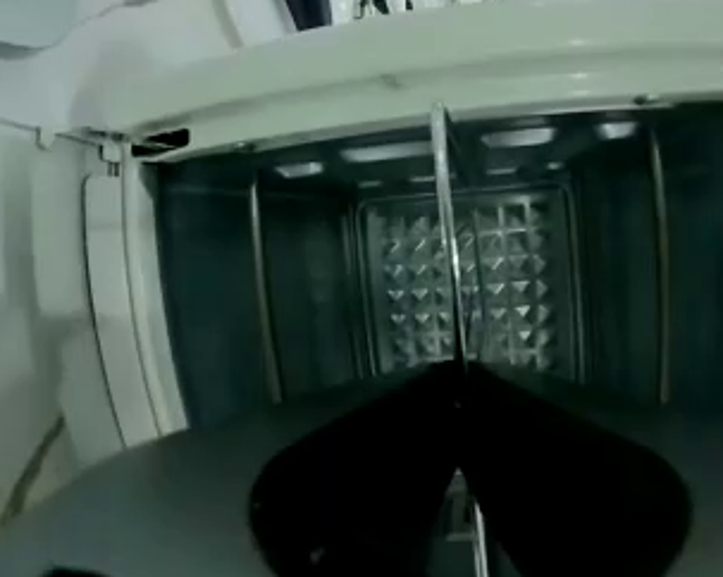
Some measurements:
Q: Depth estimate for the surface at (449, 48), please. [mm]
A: Close to 73 millimetres.
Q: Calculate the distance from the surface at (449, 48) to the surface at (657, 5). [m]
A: About 0.058 metres.
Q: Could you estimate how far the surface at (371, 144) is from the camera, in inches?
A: Looks like 4.8 inches.
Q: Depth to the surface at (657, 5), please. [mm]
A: Roughly 52 millimetres.
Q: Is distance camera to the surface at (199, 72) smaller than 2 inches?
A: no
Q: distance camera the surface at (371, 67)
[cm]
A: Its depth is about 8.0 centimetres.
